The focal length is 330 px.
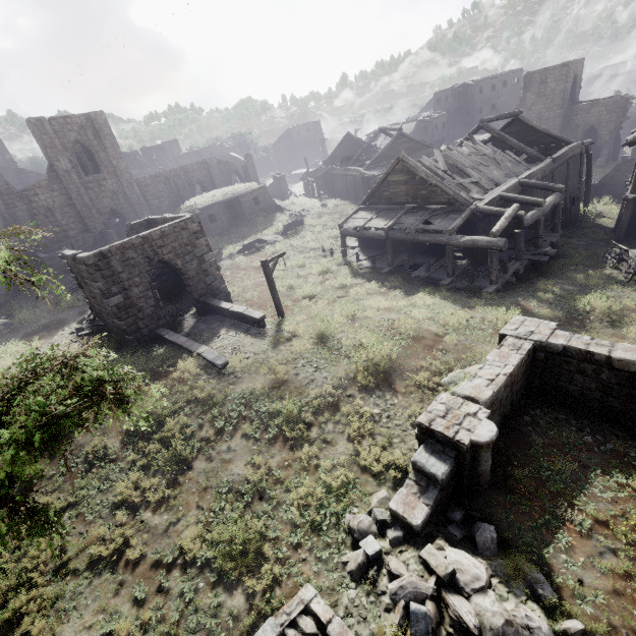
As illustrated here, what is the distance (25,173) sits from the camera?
1613 inches

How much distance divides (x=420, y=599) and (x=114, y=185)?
38.5m

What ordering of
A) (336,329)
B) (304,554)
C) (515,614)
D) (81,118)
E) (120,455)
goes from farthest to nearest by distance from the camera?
(81,118) → (336,329) → (120,455) → (304,554) → (515,614)

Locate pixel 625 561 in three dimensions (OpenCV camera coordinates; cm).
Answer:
(633, 501, 672)

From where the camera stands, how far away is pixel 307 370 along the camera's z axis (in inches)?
505

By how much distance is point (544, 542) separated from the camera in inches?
280

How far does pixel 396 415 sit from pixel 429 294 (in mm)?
8963

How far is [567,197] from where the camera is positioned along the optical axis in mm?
24769

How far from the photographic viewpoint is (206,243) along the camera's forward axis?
18.1 metres

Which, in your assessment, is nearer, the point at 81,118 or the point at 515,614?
the point at 515,614

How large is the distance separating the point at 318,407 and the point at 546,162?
22947 mm

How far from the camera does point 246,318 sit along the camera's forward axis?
16.5m

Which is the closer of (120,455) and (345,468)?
(345,468)

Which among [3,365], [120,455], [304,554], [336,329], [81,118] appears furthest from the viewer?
[81,118]

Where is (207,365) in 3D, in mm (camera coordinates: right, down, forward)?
(-4610, 1994, 13453)

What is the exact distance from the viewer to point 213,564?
7.52m

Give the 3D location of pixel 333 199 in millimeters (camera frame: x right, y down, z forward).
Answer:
(1680, -13146, 36473)

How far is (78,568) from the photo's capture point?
25.4 feet

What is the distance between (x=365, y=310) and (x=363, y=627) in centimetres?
1240

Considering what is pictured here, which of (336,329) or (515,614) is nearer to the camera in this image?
(515,614)

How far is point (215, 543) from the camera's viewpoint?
7664 millimetres

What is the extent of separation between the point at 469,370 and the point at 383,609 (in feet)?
25.8

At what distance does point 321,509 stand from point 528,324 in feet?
28.3
